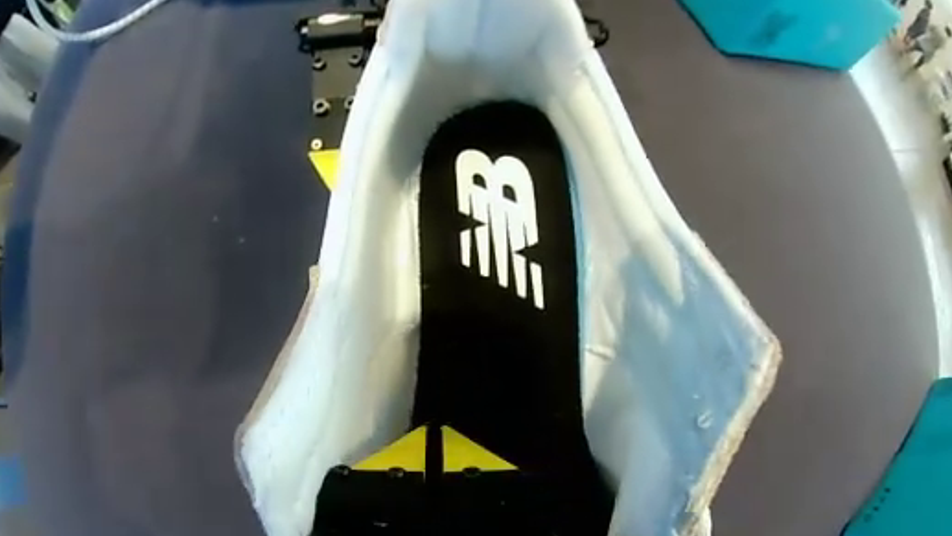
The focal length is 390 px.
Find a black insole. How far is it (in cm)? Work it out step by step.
Location: (498, 268)
Edge pixels: (421, 348), (576, 327)
Size in pixels = sqrt((576 - 421)^2 + (348 - 327)^2) = 156 px
Actual size ≈ 5.4 cm
Depth = focal length * actual size / size in pixels = 390 * 5.4 / 156 = 13.5 cm
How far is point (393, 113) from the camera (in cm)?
10.0
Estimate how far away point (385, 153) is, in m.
0.110
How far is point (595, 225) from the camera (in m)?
0.113
